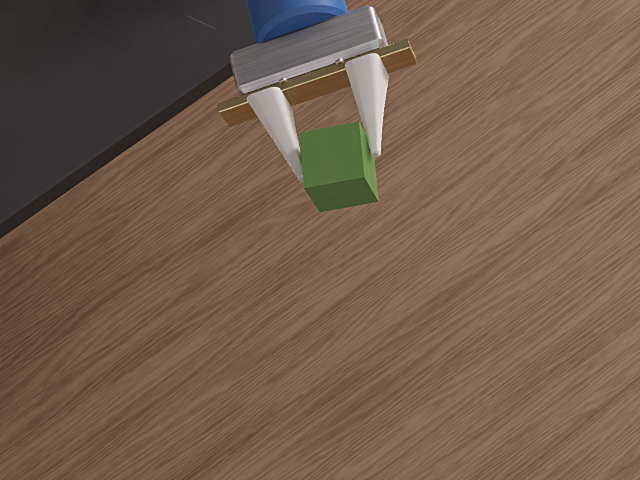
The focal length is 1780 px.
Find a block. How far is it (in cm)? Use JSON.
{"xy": [338, 167], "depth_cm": 97.1}
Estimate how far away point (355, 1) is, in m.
2.205
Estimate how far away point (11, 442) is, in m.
2.052
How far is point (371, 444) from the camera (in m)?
2.050
